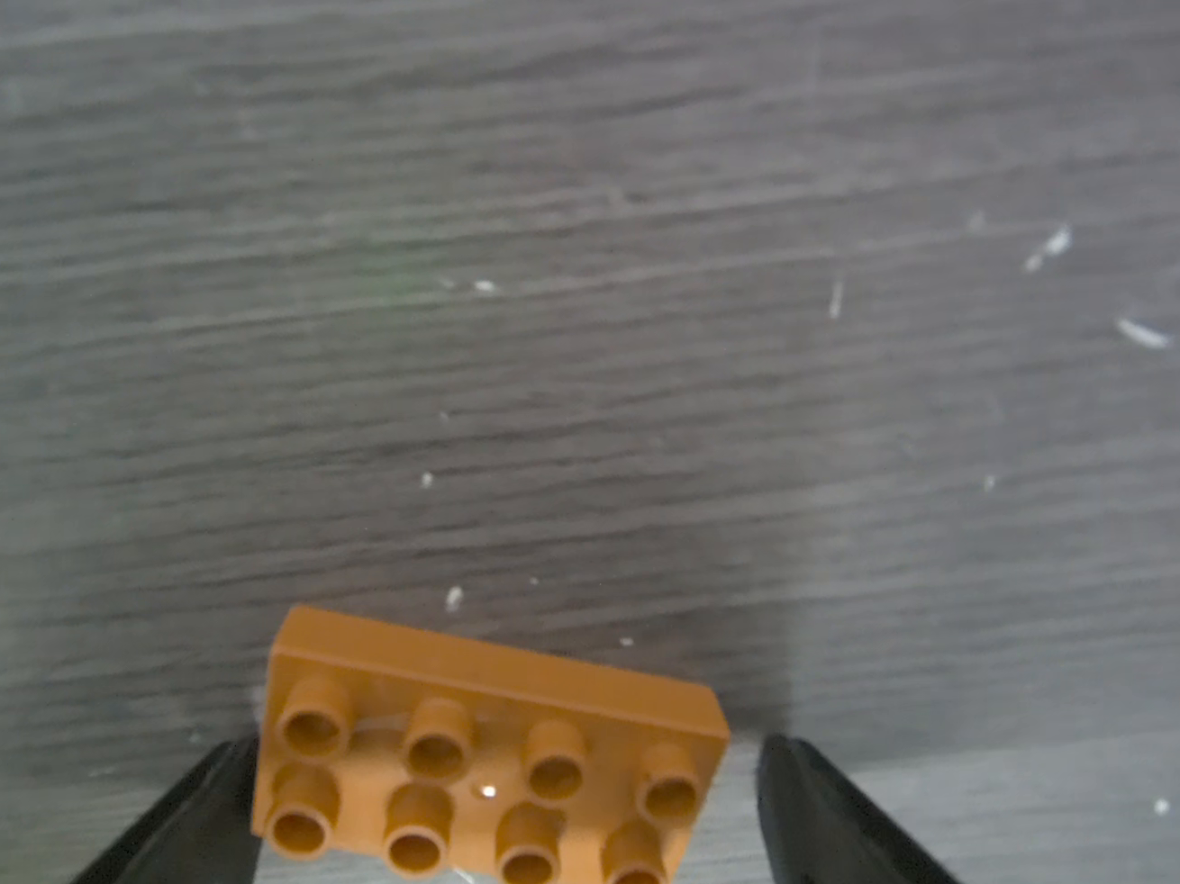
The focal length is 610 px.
The span of the brown lego brick located at column 522, row 766 from edge to edge is 3 cm.
The actual length of the brown lego brick located at column 522, row 766 is close to 6 cm.
Measured from the camera, the brown lego brick located at column 522, row 766 is 8 cm away.
